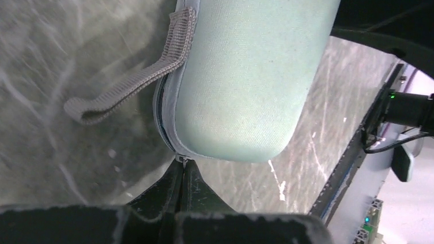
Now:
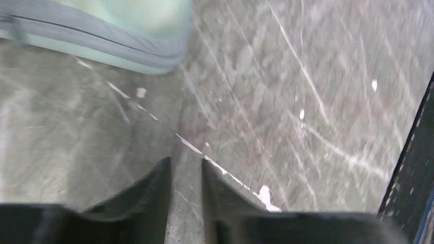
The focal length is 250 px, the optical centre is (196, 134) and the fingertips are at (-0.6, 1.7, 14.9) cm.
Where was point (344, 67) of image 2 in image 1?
[339, 105]
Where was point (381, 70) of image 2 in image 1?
[350, 110]
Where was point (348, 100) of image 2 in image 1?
[332, 128]
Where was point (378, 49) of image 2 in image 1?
[354, 96]
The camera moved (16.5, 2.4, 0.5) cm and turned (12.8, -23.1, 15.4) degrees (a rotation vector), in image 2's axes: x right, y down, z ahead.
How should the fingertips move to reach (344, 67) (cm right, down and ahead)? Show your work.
Match in image 1: (339, 105)
Lens distortion: small
Without the rotation = (339, 105) rotated by (-12.8, 23.1, -15.4) degrees = (505, 92)
Shift in x = 505 - 344 = 161 px
Pixels from centre = 505 - 196 = 309 px
Depth = (focal length × move right - pixels from centre × move ahead) / shift = (250 × 16.5 - 309 × 0.5) / 161 = (4125 - 154.5) / 161 = 3970.5 / 161 = 24.7 cm
Right of the camera ≈ 14.9 cm
Down from the camera ≈ -6.8 cm
Offset = (right, down, depth) - fingertips = (14.9, -6.8, 24.7) - (-0.6, 1.7, 14.9) = (15.5, -8.5, 9.8) cm
Would closing now pinch that exact spot? no
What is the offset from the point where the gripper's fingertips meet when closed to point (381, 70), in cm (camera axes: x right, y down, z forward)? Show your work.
Match in image 1: (350, 110)
Lens distortion: small
Without the rotation = (350, 110) rotated by (-12.8, 23.1, -15.4) degrees = (530, 93)
Shift in x = 530 - 381 = 149 px
Pixels from centre = 530 - 196 = 334 px
Depth = (focal length × move right - pixels from centre × move ahead) / shift = (250 × 16.5 - 334 × 0.5) / 149 = (4125 - 167) / 149 = 3958 / 149 = 26.6 cm
Right of the camera ≈ 20.0 cm
Down from the camera ≈ -6.9 cm
Offset = (right, down, depth) - fingertips = (20.0, -6.9, 26.6) - (-0.6, 1.7, 14.9) = (20.6, -8.6, 11.7) cm
Would closing now pinch that exact spot? no
